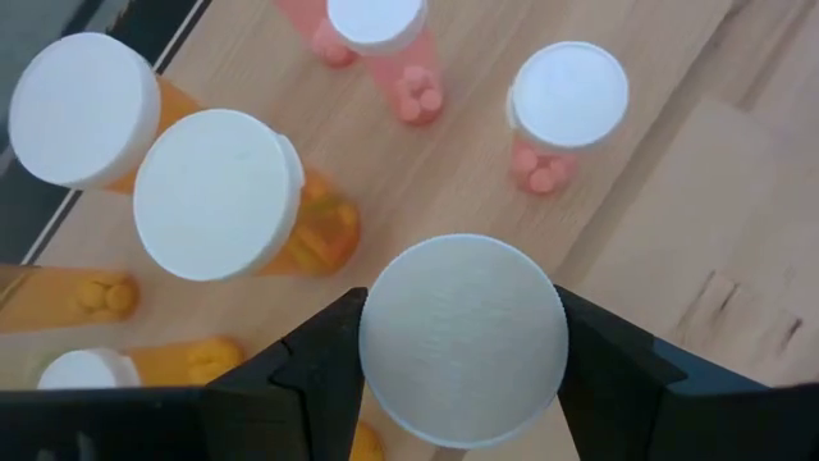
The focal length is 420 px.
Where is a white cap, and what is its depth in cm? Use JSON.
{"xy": [83, 119], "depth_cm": 11.4}
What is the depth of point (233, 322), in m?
0.172
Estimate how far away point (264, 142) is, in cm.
10.4
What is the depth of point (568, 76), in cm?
9.6
